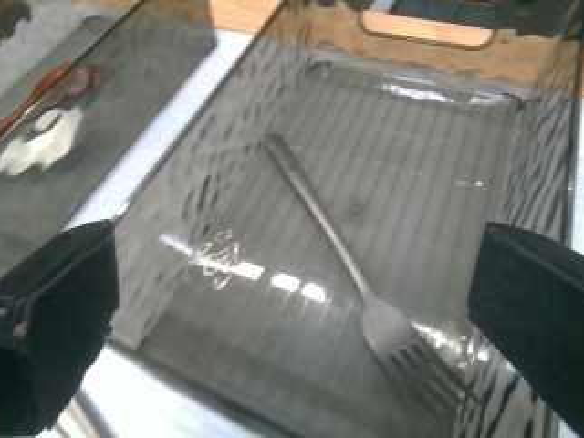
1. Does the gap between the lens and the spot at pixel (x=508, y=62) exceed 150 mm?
Yep.
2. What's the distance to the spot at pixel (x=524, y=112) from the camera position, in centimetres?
26.7 cm.
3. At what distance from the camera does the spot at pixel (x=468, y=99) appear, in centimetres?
28.5 cm.
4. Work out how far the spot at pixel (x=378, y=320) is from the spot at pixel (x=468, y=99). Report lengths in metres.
0.175 m.
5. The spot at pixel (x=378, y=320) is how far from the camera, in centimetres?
20.2 cm.
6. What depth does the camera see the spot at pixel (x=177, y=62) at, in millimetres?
294 mm.
